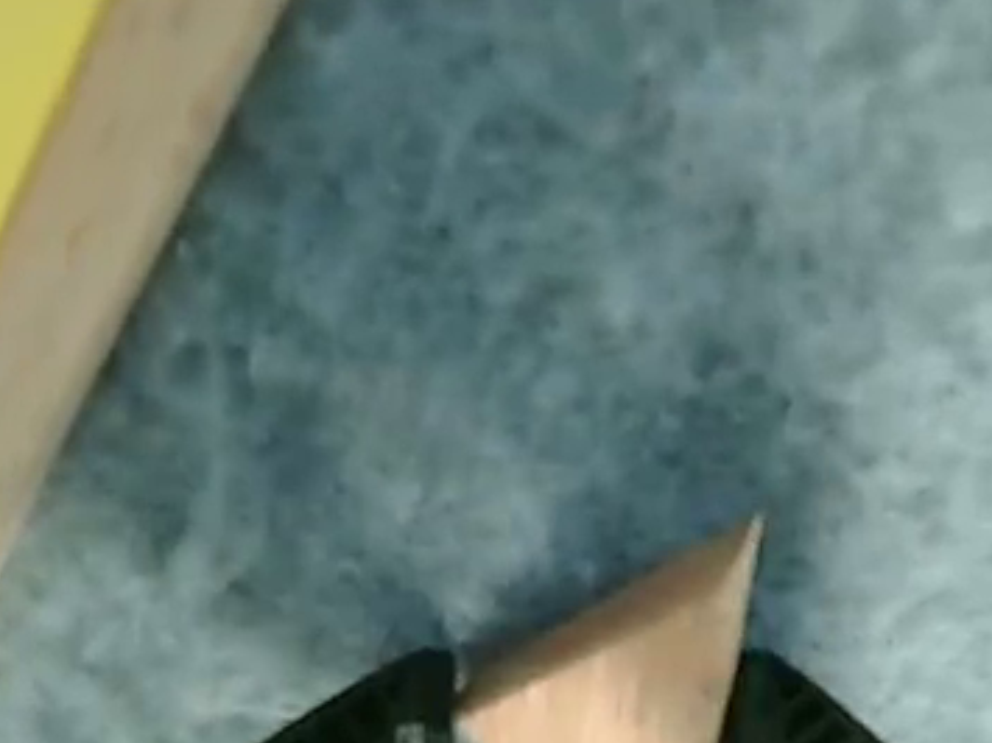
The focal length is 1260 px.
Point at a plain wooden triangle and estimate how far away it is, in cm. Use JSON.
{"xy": [596, 719], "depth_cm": 11.2}
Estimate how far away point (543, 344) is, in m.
0.10
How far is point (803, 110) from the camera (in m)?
0.10
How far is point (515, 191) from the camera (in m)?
0.10
